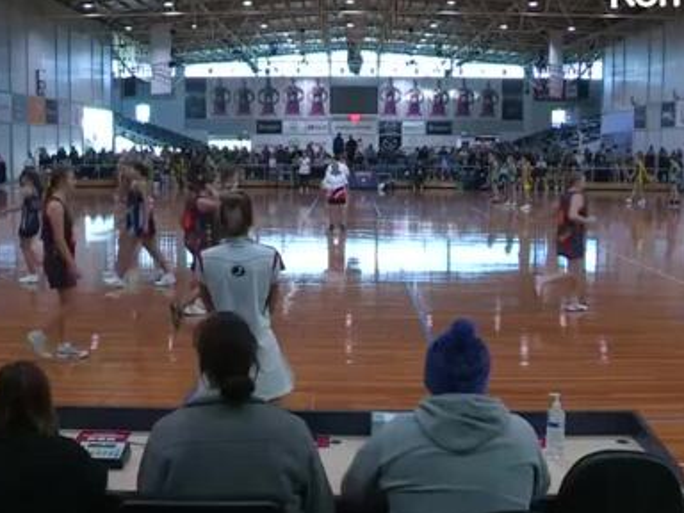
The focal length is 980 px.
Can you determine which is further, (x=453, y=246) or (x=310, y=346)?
(x=453, y=246)

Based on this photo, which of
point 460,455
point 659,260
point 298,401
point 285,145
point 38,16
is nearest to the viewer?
point 460,455

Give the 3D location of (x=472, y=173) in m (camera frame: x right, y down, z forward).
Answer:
(4.88, -3.09, 36.56)

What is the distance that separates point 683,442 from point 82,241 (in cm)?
1260

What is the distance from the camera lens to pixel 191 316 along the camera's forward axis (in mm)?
9576

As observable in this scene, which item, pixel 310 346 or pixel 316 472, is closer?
pixel 316 472

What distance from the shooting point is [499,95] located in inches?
2122

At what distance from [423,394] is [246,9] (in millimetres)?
40810

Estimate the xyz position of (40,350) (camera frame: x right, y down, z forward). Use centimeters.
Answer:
(-238, 74, 769)

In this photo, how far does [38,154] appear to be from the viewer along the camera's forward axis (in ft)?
129

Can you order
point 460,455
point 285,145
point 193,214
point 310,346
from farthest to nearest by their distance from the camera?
point 285,145 → point 193,214 → point 310,346 → point 460,455

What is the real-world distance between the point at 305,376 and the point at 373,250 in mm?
8281

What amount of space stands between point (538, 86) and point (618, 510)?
139 feet

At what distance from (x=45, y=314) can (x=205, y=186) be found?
2.09m

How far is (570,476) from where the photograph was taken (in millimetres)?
2733

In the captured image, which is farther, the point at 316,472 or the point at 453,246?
the point at 453,246

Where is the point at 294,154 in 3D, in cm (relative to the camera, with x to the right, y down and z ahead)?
(-183, -397, 3786)

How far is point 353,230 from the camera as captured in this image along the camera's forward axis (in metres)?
18.8

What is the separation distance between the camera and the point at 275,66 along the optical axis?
62.9 m

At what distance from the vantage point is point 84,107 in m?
47.5

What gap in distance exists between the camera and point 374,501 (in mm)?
2750

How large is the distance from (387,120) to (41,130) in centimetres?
1838

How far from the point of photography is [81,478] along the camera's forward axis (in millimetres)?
2610
